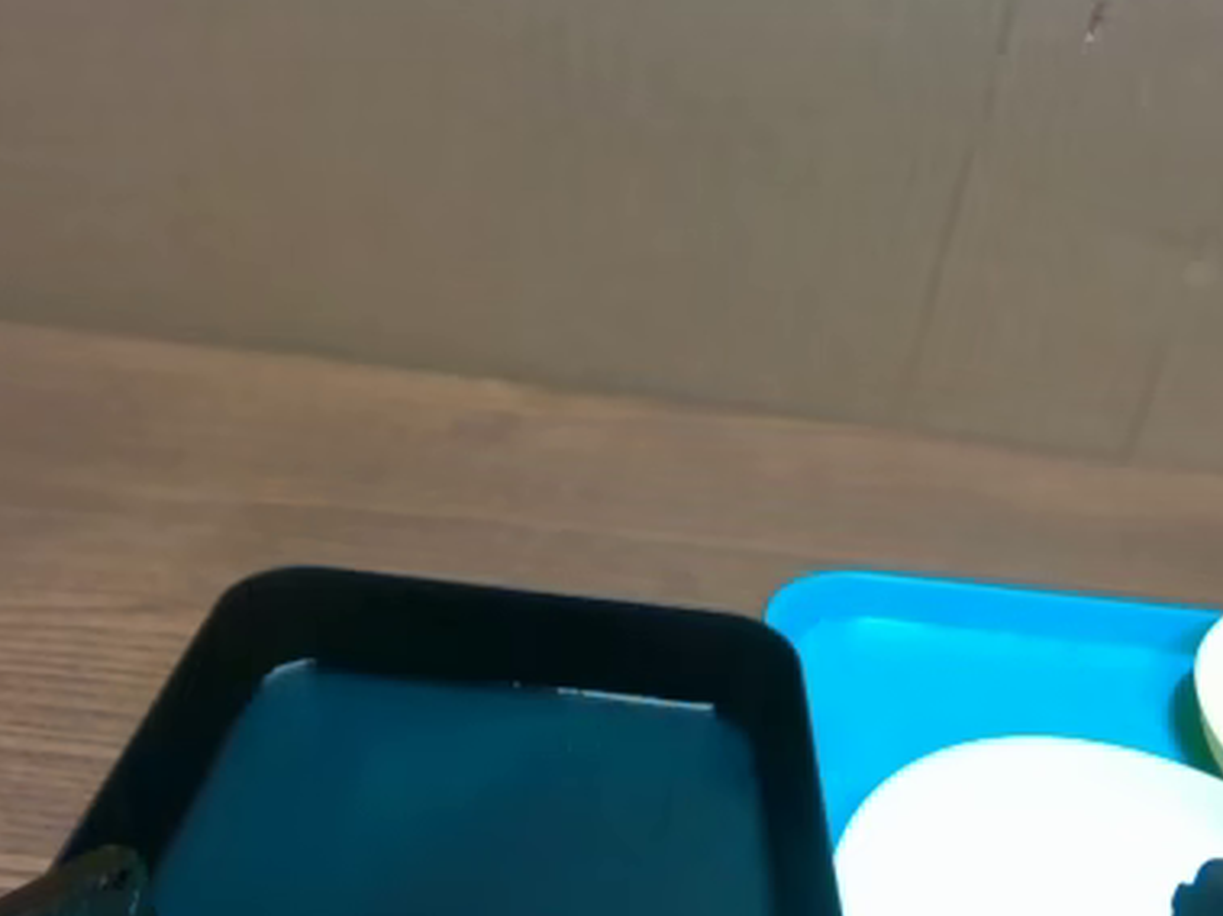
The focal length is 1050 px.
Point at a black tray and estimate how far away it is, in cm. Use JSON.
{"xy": [430, 756], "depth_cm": 33.4}
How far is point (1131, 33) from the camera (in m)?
0.52
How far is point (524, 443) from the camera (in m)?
0.54
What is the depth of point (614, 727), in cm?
35.7
